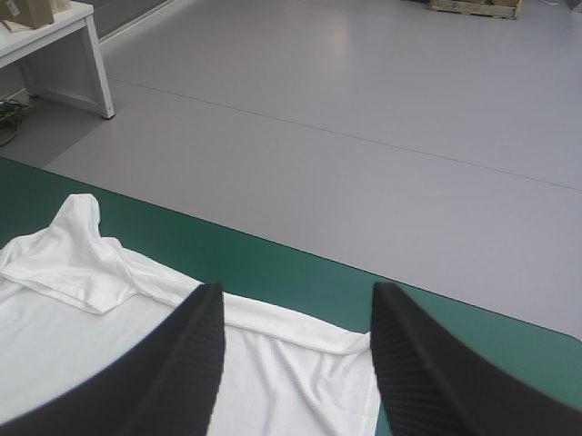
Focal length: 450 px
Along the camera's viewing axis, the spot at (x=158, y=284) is 28.2 in out.
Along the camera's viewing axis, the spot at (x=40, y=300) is 26.6 in out.
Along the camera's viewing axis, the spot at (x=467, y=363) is 3.2 in out.
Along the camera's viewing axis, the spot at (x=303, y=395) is 23.7 in out.
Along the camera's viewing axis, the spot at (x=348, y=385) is 24.2 in out.
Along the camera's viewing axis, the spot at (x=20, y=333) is 25.0 in out.
